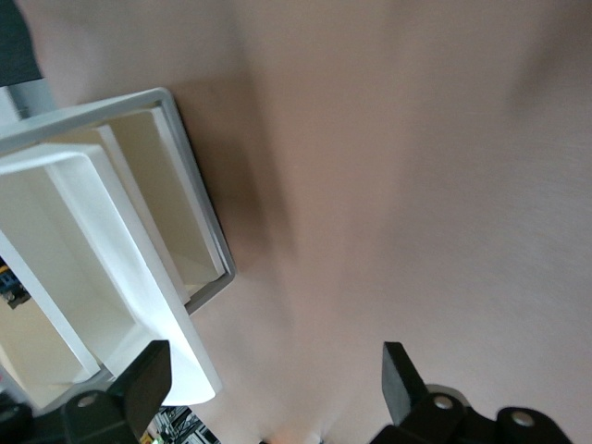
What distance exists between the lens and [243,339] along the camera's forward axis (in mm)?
664

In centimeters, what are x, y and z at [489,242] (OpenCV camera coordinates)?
(13.7, 1.2, 25.5)

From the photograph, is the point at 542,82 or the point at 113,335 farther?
the point at 113,335

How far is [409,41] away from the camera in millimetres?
224

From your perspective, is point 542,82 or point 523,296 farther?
point 523,296

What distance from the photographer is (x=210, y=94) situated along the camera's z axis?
1.241 ft

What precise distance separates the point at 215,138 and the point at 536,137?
0.317 m

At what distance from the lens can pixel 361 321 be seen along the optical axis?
1.318 feet

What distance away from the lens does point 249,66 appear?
323mm

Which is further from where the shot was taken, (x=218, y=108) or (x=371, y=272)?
(x=218, y=108)

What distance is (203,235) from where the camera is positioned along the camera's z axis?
504mm

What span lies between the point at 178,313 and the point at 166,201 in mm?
175

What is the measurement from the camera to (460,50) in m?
0.209

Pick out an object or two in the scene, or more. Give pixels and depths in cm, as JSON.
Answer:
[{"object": "drawer", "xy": [140, 277], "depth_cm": 39.4}]

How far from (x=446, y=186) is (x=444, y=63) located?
8.3cm

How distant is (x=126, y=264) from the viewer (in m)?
0.395

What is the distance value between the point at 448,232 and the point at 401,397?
7.10 inches

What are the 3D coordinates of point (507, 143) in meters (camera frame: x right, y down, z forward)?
(0.127, -0.050, 0.216)
